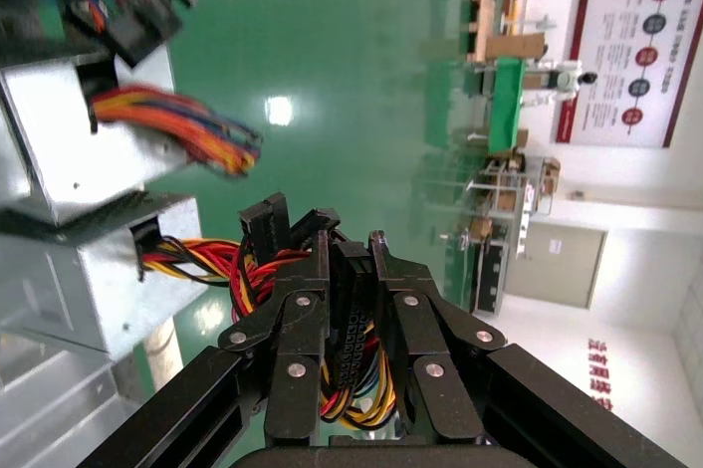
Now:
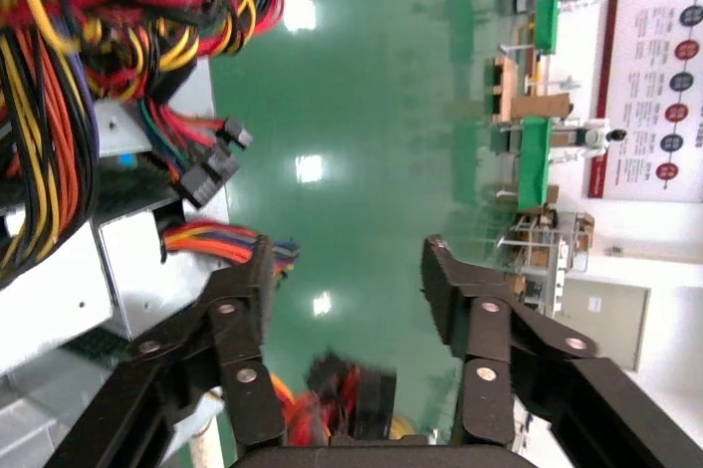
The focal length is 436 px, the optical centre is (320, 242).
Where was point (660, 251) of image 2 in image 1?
[619, 195]
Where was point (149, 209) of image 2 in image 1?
[70, 63]
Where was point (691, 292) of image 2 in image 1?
[644, 234]
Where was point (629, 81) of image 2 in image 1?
[604, 21]
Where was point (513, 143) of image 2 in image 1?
[486, 85]
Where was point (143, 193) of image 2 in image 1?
[63, 48]
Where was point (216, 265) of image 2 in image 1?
[162, 148]
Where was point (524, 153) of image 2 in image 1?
[496, 96]
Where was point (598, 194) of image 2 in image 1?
[566, 139]
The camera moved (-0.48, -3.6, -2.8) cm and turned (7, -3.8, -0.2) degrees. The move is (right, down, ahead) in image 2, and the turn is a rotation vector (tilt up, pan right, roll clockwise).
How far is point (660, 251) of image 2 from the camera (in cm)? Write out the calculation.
Same point in image 1: (619, 195)
Lens distortion: small
With the camera's turn undone = (619, 195) rotated by (-7, 3.8, 0.2) degrees = (662, 249)
Disparity in x = 662 - 660 = 2 px, too small to triangulate
Estimated depth ≈ 560.0 cm
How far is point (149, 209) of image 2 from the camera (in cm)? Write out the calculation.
Same point in image 1: (70, 63)
Lens distortion: small
With the camera's turn undone = (70, 63) rotated by (-7, 3.8, 0.2) degrees = (117, 127)
Disparity in y = 127 - 209 = -82 px
Pixels from centre = 127 - 242 = -115 px
Depth = (focal length * move down - pixels from centre * move ahead) / disparity = (436 * (-3.6) - (-115) * (-2.8)) / (-82) = (-1569.6 - 322) / (-82) = -1891.6 / (-82) = 23.1 cm
